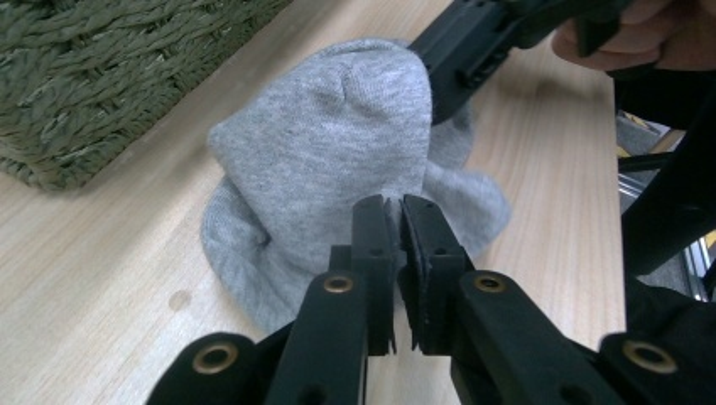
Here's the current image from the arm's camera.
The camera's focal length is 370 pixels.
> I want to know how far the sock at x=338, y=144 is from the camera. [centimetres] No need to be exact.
around 10 centimeters
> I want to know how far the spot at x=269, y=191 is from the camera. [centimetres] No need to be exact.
around 11 centimeters
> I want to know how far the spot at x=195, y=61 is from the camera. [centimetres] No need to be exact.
around 15 centimeters
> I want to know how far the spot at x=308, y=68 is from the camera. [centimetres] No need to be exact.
around 10 centimeters
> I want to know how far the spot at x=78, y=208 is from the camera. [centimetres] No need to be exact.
around 12 centimeters
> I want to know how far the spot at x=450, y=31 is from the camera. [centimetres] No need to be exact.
around 10 centimeters
